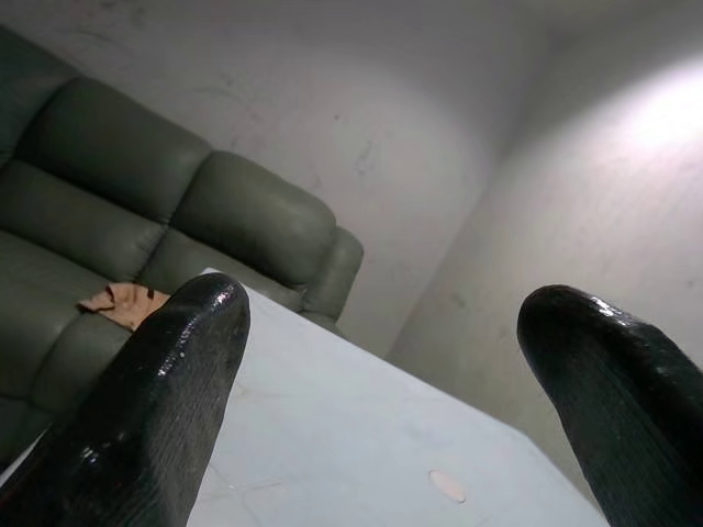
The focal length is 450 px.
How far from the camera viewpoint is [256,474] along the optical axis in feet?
1.130

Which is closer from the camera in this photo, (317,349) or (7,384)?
(317,349)

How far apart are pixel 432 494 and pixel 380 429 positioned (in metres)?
0.105

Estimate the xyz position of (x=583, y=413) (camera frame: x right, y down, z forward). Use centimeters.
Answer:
(4.2, 2.7, 8.0)

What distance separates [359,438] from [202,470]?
0.447 metres

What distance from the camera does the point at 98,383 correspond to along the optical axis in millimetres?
61

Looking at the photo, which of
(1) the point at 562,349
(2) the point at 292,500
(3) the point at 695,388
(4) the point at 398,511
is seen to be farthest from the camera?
(4) the point at 398,511

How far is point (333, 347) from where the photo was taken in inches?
29.54

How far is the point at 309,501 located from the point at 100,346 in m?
0.688

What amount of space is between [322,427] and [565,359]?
42.5 cm

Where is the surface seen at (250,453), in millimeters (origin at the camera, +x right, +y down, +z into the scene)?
(-86, 158, 365)

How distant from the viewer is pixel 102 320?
89.9 centimetres

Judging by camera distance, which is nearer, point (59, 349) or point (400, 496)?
point (400, 496)

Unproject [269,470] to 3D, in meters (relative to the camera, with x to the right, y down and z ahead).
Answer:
(-0.069, 0.168, 0.358)

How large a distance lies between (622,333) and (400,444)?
0.515 metres

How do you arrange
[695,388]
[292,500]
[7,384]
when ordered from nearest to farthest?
[695,388] < [292,500] < [7,384]

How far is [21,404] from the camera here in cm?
84.9

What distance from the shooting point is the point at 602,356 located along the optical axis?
0.074 meters

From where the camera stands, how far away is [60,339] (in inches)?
33.06

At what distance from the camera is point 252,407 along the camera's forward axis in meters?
0.433

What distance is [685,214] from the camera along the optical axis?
0.923m

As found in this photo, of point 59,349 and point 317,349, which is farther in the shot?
point 59,349

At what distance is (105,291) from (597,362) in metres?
1.082
